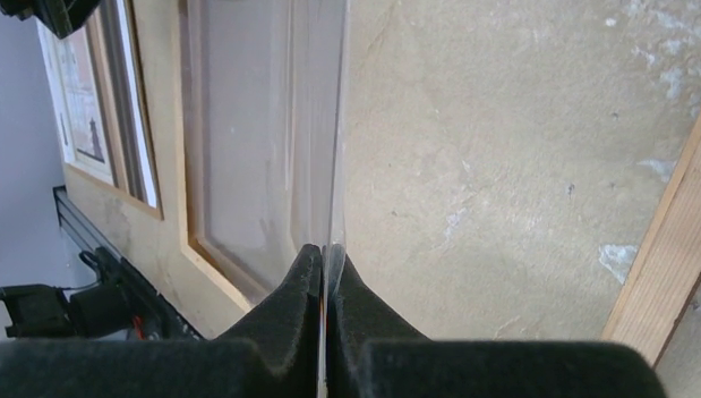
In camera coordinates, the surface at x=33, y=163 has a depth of 731 mm.
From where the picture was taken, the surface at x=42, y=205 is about 766 mm away.
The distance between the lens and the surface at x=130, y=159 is 500 mm.
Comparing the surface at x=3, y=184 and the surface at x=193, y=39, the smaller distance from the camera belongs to the surface at x=193, y=39.
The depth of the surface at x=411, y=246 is 258 mm.
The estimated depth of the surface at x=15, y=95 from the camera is 678 mm.
